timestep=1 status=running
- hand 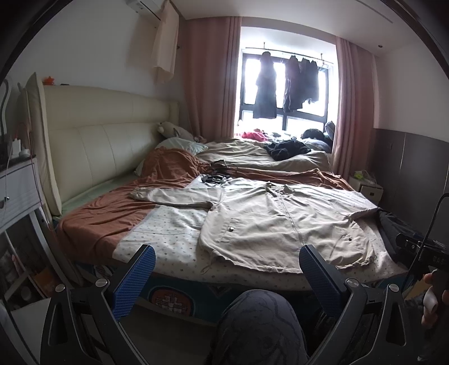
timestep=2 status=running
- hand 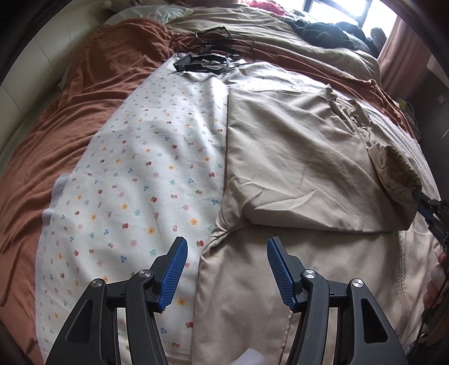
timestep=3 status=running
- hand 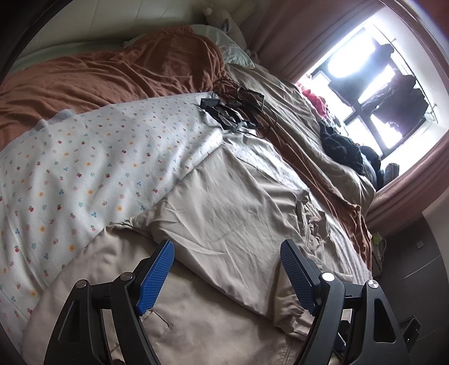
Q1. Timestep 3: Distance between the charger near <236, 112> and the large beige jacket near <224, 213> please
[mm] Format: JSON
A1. {"answer_mm": 362}

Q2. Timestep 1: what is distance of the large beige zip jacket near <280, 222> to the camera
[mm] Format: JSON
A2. {"answer_mm": 618}

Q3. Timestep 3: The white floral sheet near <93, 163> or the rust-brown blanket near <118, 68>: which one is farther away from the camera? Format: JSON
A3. {"answer": "rust-brown blanket"}

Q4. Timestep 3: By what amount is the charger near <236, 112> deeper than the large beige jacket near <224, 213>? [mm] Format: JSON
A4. {"answer_mm": 216}

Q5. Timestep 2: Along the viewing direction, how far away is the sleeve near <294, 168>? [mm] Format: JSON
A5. {"answer_mm": 217}

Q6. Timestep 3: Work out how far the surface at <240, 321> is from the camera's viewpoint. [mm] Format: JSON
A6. {"answer_mm": 187}

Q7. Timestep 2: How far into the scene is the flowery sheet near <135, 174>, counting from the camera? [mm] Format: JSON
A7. {"answer_mm": 188}

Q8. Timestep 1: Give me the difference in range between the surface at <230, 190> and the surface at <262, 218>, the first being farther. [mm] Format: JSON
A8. {"answer_mm": 288}

